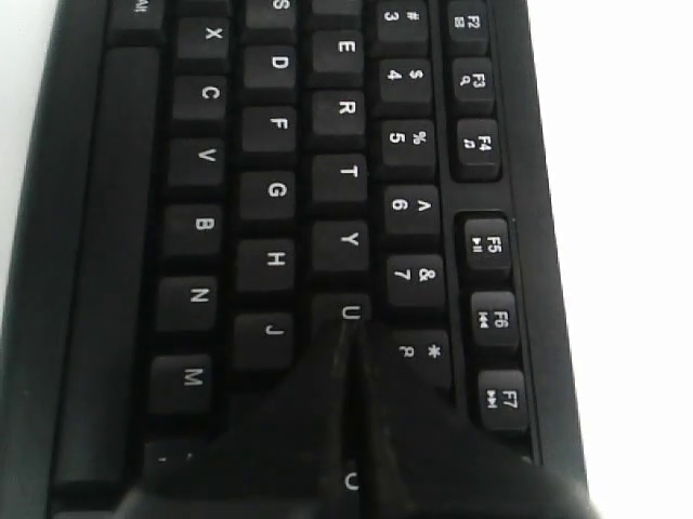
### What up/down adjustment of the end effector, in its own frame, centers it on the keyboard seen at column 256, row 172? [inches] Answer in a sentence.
The TCP, moving up or down in the tool frame to center on the keyboard seen at column 256, row 172, needs to go 1.6 inches up.

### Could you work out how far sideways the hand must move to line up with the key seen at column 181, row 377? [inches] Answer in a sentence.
The left/right displacement of the key seen at column 181, row 377 relative to the tool tip is 1.6 inches left.

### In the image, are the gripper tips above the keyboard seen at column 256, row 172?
No.

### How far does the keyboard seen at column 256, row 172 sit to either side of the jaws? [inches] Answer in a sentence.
For the fingers to line up with the keyboard, the hand should shift 1.0 inches left.

